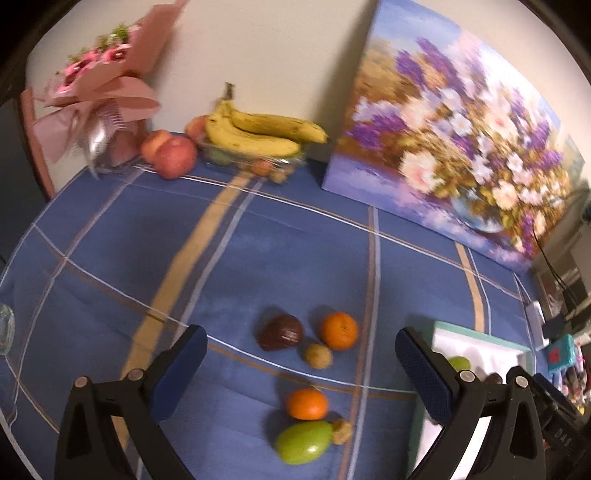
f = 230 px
> How far is the spot at pixel <379, 407> from me, looking through this camera?
A: 7.5 inches B: 14.5 inches
A
> How far is the spot at pixel <465, 179> from me, looking through this camera?
A: 22.8 inches B: 11.9 inches
B
> How far is the spot at pixel <344, 249> from me, looking through this camera?
A: 11.9 inches B: 5.5 inches C: 8.1 inches
A
